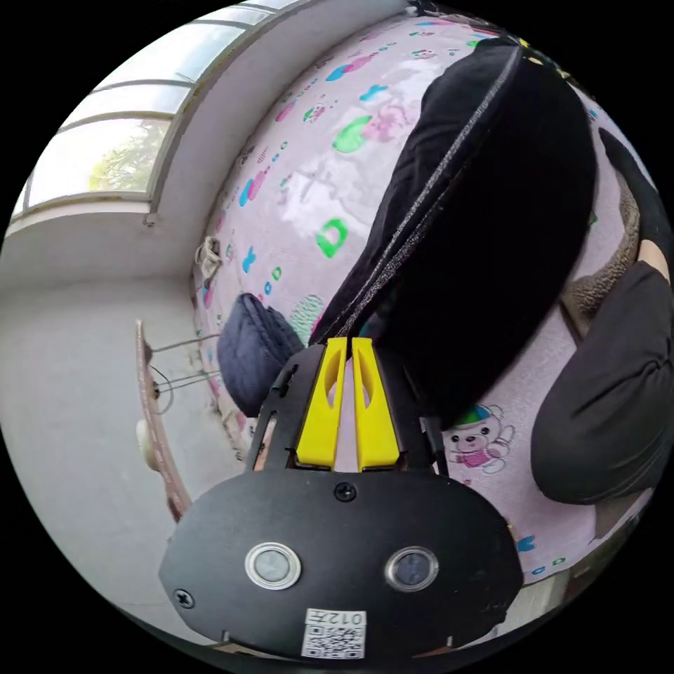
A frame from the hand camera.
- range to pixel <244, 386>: 0.37 m
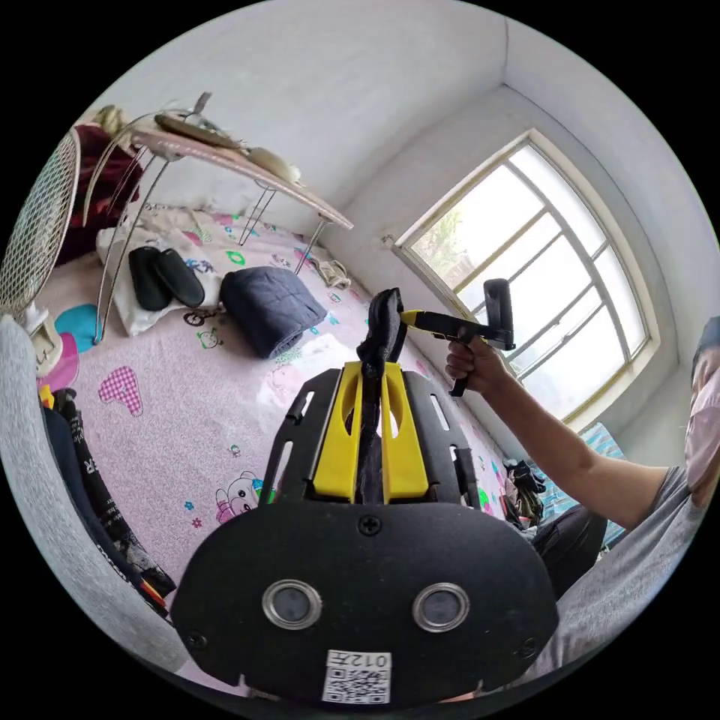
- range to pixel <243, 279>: 0.49 m
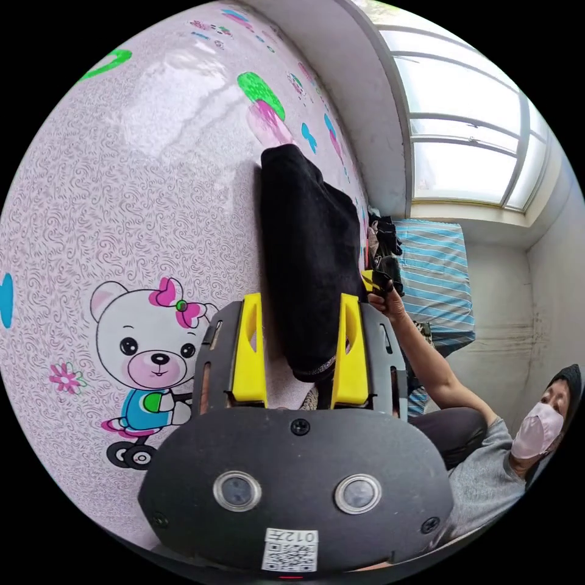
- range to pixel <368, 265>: 1.27 m
